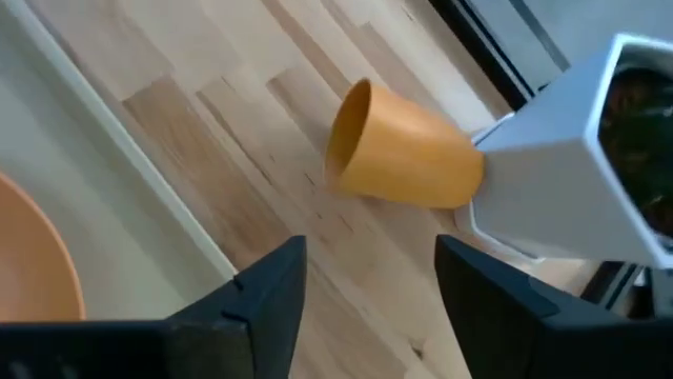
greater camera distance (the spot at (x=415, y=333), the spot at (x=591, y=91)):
spot at (x=415, y=333)
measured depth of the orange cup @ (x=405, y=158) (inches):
8.6
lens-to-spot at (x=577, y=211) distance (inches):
7.4
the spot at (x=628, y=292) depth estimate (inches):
12.9
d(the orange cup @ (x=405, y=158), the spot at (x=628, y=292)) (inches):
11.2
